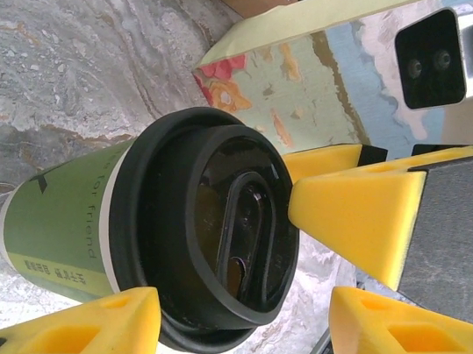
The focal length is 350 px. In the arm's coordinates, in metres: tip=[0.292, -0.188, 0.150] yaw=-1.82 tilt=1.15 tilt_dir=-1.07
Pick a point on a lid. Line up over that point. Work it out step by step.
Lid: at (219, 229)
Going straight down, the gripper lands at: (209, 302)
Offset right in the image ≈ 0.013 m
Offset up in the image ≈ 0.022 m
Image right, in the arm's axes = (cos(yaw), sin(yaw)) = (cos(-1.82), sin(-1.82)) = (-0.247, -0.969)
Image up, in the arm's axes = (-sin(yaw), cos(yaw)) = (0.969, -0.247)
Move = offset right · image right + offset up · image up = 0.013 · (-0.247, -0.969) + 0.022 · (0.969, -0.247) = (0.018, -0.018) m
New position = tip + move = (0.292, -0.188) + (0.018, -0.018) = (0.310, -0.206) m
Distance to move = √(0.018² + (-0.018)²) = 0.025 m
Lined up already (within 0.02 m)? 0.025 ≥ 0.02, so no
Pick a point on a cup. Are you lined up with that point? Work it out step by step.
Cup: at (187, 220)
Going straight down, the gripper lands at: (209, 302)
Offset right in the image ≈ -0.011 m
Offset up in the image ≈ 0.022 m
Image right, in the arm's axes = (cos(yaw), sin(yaw)) = (cos(-1.82), sin(-1.82)) = (-0.247, -0.969)
Image up, in the arm's axes = (-sin(yaw), cos(yaw)) = (0.969, -0.247)
Move = offset right · image right + offset up · image up = -0.011 · (-0.247, -0.969) + 0.022 · (0.969, -0.247) = (0.024, 0.005) m
New position = tip + move = (0.292, -0.188) + (0.024, 0.005) = (0.316, -0.183) m
Distance to move = √(0.024² + 0.005²) = 0.025 m
Lined up (within 0.02 m)? 0.025 ≥ 0.02, so no
